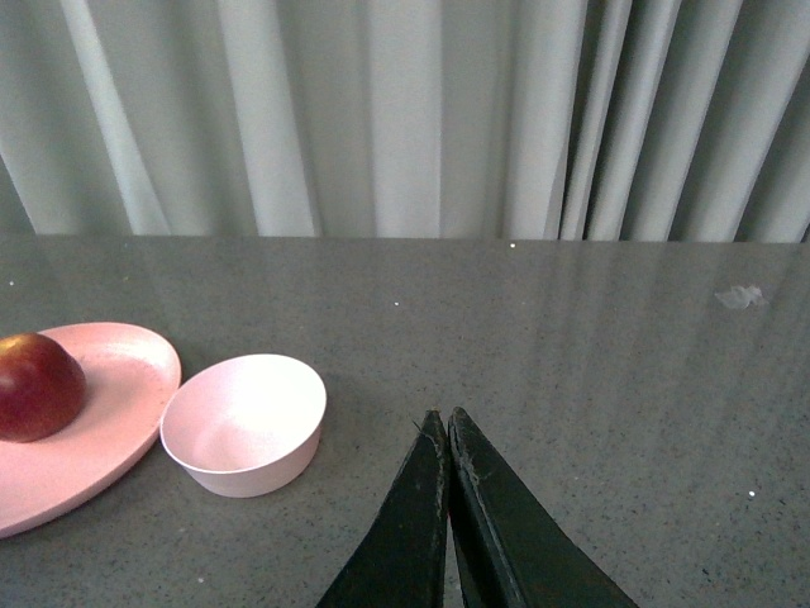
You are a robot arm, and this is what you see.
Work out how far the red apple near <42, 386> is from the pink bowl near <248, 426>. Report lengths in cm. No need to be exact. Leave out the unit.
16
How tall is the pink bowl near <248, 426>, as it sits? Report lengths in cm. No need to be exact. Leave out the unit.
4
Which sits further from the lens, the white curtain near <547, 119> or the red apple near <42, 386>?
white curtain
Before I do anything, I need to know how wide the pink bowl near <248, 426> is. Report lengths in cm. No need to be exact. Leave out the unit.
12
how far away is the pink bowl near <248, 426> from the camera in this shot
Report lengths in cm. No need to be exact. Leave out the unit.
41
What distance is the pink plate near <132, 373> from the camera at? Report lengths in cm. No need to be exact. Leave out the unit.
47
